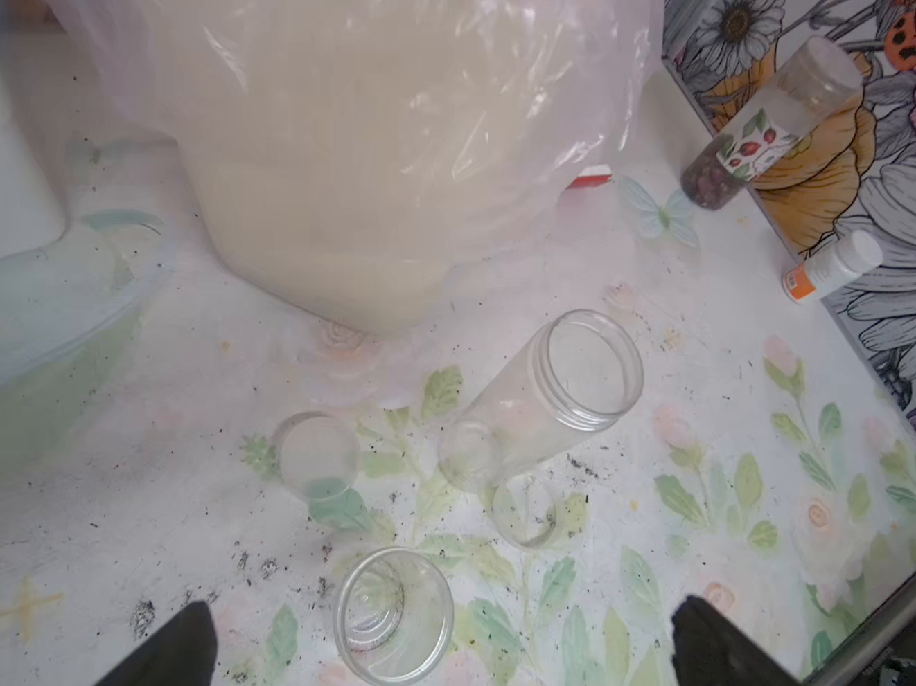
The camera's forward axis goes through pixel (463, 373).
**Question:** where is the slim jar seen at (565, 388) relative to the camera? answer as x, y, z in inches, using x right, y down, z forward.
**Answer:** [2.0, 0.4, 8.1]

